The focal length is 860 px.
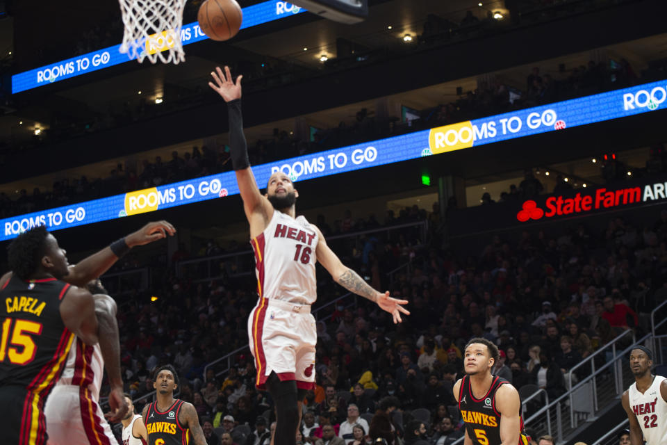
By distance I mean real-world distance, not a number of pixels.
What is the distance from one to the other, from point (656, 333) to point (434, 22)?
13775 millimetres

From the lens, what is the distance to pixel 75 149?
29.8 metres

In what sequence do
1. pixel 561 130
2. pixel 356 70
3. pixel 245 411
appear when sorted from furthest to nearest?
pixel 356 70, pixel 561 130, pixel 245 411

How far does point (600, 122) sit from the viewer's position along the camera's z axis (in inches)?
767

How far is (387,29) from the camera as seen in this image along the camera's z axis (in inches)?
1129

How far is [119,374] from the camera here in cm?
543

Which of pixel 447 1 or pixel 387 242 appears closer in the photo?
pixel 387 242

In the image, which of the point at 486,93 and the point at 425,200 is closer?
the point at 486,93

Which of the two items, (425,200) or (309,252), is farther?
(425,200)

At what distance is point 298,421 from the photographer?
5734 mm

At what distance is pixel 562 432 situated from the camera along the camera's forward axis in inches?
511

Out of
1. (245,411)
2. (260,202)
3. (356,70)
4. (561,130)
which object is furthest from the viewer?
(356,70)

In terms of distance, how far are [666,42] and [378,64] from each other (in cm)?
802

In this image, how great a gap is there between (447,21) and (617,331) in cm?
1429

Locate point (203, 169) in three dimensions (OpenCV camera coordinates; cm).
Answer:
(-380, -155, 2495)

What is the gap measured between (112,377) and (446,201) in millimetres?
20152

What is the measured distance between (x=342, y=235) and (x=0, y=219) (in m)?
11.6

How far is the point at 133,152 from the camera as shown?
2884 cm

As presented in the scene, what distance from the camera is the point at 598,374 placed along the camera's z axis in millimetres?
13773

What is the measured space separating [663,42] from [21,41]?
76.2 feet

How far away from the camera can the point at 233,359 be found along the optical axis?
2011 centimetres

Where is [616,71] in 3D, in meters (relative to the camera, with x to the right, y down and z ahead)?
(6.67, -3.56, 20.17)

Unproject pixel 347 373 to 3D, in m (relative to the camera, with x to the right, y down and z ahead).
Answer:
(0.27, 2.87, 16.34)
